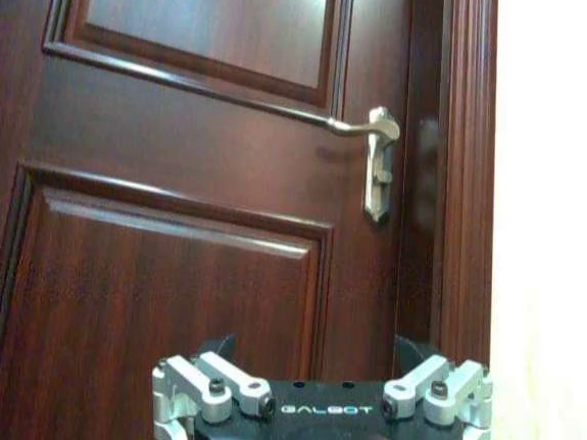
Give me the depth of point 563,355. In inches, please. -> about 18.3 inches
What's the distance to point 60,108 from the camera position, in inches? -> about 18.5 inches
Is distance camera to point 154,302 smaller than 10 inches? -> no
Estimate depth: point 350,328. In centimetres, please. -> about 51.2 centimetres
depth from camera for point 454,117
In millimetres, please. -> about 466 millimetres
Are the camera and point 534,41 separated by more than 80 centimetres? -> no
